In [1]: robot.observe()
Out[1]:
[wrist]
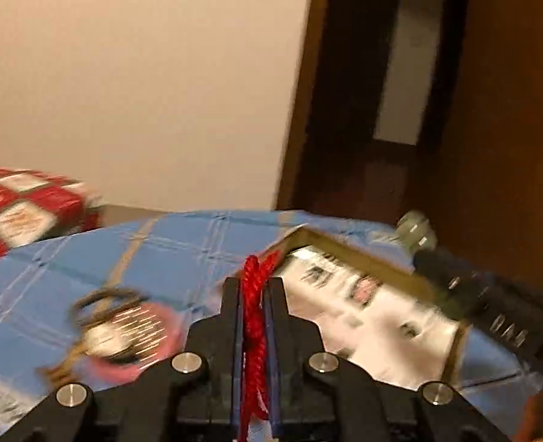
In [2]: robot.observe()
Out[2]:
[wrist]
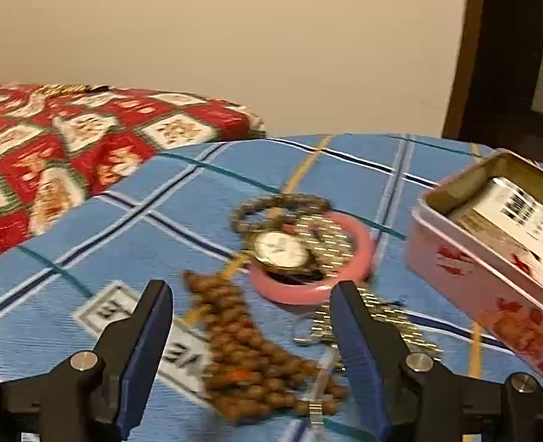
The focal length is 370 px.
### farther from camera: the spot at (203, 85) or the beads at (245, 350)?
spot at (203, 85)

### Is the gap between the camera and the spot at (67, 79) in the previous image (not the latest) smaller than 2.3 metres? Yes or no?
yes

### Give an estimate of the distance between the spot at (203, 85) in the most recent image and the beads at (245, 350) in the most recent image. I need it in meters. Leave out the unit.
1.395

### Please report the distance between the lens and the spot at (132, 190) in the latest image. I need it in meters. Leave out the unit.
0.266

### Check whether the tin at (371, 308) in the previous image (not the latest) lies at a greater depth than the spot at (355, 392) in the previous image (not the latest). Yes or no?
yes

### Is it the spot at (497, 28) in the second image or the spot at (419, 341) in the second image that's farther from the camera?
spot at (497, 28) in the second image

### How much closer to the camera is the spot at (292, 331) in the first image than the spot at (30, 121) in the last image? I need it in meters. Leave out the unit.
0.312

